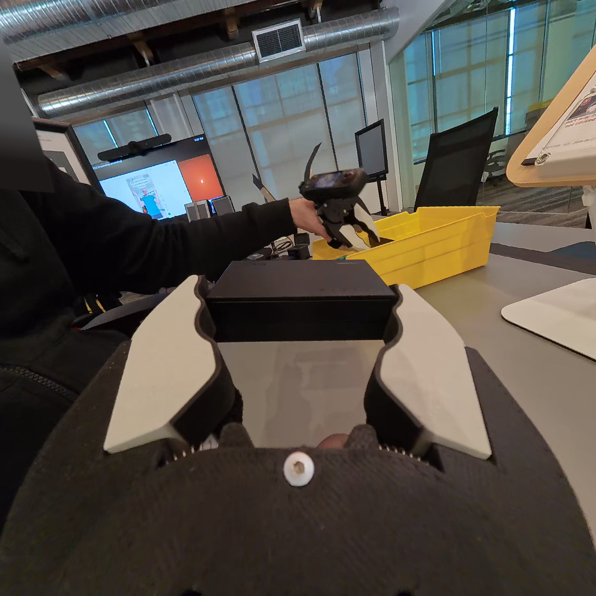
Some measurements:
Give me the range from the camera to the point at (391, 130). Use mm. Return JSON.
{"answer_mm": 4462}
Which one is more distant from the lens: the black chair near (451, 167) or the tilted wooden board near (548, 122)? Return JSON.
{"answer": "black chair"}
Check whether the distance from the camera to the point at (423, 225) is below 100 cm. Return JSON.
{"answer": true}
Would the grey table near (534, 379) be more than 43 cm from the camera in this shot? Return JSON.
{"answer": false}
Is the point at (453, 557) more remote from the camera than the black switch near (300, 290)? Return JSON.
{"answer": false}
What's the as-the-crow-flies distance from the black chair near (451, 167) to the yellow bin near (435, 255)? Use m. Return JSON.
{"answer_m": 1.038}
